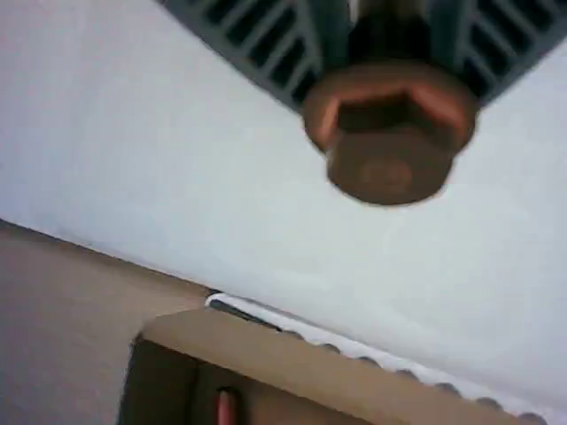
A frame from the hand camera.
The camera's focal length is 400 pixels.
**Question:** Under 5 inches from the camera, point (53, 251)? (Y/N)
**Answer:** N

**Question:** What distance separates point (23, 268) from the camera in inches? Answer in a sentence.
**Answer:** Judging by eye, point (23, 268) is 9.7 inches from the camera.

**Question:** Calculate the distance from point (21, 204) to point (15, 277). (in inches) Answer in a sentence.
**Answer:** Point (21, 204) and point (15, 277) are 1.7 inches apart.

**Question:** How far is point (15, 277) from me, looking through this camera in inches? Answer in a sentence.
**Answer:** In camera coordinates, point (15, 277) has a depth of 9.6 inches.

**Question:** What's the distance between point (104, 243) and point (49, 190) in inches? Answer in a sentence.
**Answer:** The estimated distance from point (49, 190) to point (104, 243) is 1.8 inches.

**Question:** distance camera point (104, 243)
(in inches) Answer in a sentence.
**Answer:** Looking through the camera, point (104, 243) is about 10.2 inches away.

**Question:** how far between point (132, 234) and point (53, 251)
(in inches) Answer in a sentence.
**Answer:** Point (132, 234) and point (53, 251) sit about 1.8 inches from each other.

